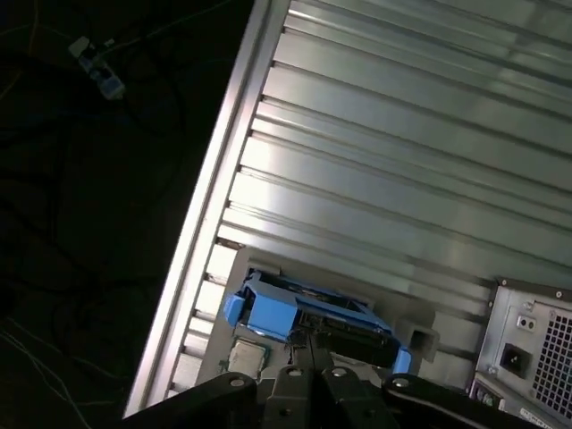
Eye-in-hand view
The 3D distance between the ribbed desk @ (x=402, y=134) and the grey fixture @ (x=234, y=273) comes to 9.1 in.
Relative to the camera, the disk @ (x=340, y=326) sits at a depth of 8.6 in.
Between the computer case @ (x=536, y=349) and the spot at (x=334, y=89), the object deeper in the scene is the spot at (x=334, y=89).
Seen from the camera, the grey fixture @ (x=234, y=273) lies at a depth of 14.2 in.
